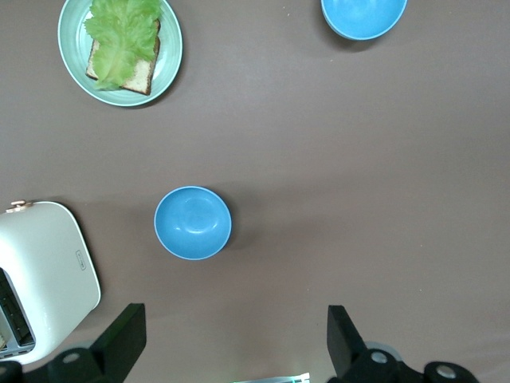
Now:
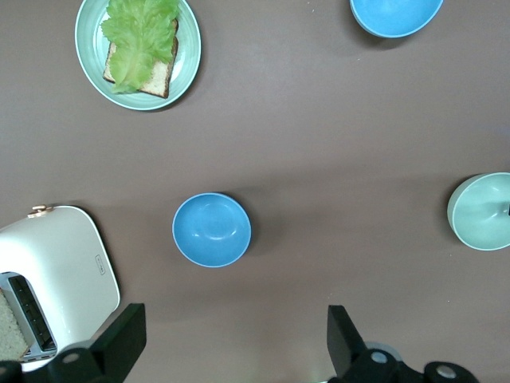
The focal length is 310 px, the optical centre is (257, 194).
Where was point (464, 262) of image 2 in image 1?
[433, 251]
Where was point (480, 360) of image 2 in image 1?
[451, 346]
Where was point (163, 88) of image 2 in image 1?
[145, 86]
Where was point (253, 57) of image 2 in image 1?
[232, 57]
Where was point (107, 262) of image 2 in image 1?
[88, 258]
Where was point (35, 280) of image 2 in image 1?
[15, 274]
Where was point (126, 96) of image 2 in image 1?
[108, 93]
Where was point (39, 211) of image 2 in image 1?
[18, 206]
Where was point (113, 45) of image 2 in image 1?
[96, 42]
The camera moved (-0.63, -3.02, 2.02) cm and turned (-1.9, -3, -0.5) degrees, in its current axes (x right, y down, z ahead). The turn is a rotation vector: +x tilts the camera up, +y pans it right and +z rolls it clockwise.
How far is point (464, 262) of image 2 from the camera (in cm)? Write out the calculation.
Match in image 1: (433, 251)
Lens distortion: small
Corrected for the turn = (433, 251) rotated by (1.9, 3, 0.5) degrees = (454, 244)
Parallax in y = 244 - 262 = -18 px
Pixels from centre = 244 - 194 = 50 px
Depth = (focal length · move down - pixels from centre · move ahead) / parallax = (310 · (-3.02) - 50 · 2.02) / (-18) = (-936.2 - 101) / (-18) = -1037.2 / (-18) = 57.6 cm
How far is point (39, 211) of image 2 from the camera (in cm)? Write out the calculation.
Match in image 1: (18, 206)
Lens distortion: small
Corrected for the turn = (18, 206) rotated by (1.9, 3, 0.5) degrees = (43, 194)
Parallax in y = 194 - 211 = -17 px
Pixels from centre = 194 - 194 = 0 px
Depth = (focal length · move down - pixels from centre · move ahead) / parallax = (310 · (-3.02) - 0 · 2.02) / (-17) = (-936.2 - 0) / (-17) = -936.2 / (-17) = 55.1 cm
